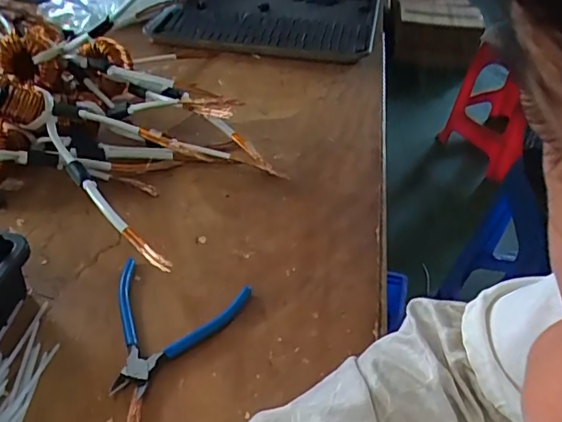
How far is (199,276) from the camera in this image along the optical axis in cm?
51.2

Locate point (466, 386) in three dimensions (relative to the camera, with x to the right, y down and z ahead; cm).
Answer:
(13.4, 12.7, 38.8)

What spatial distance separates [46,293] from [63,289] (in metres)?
0.017

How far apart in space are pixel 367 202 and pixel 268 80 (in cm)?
29.9

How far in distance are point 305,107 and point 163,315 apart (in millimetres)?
414

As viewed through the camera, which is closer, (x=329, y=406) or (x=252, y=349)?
(x=329, y=406)

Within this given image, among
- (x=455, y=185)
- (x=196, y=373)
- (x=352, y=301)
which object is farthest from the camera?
(x=455, y=185)

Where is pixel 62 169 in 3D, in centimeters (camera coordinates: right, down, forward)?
(-24.7, -4.7, 57.8)

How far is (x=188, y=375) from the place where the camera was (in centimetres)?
43.5

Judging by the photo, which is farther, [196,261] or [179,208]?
[179,208]

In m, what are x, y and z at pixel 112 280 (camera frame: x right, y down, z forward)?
(-0.168, 0.069, 0.512)

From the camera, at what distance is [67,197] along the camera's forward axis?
58.8cm

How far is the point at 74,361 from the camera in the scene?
0.442 meters

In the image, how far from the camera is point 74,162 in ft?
1.863

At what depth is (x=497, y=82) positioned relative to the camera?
2123 millimetres

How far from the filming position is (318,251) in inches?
22.07

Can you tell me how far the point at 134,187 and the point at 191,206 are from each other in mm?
74

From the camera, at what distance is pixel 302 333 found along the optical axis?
478 millimetres

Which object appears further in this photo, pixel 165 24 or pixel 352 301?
pixel 165 24

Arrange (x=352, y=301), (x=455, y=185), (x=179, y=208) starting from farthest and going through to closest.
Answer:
1. (x=455, y=185)
2. (x=179, y=208)
3. (x=352, y=301)

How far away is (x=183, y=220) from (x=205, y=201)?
39 millimetres

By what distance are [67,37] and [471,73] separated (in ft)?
5.687

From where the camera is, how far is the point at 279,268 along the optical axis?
0.535 m
